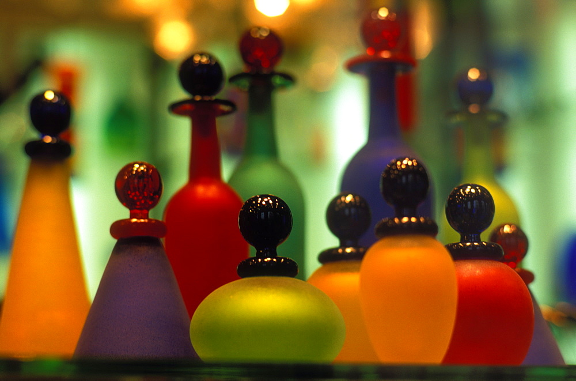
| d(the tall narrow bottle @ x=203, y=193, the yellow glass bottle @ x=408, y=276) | 15.6 centimetres |
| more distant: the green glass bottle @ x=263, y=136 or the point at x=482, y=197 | the green glass bottle @ x=263, y=136 |
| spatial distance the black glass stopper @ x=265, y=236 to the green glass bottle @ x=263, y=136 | 16.8 centimetres |
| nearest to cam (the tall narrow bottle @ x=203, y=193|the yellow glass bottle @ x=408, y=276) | the yellow glass bottle |
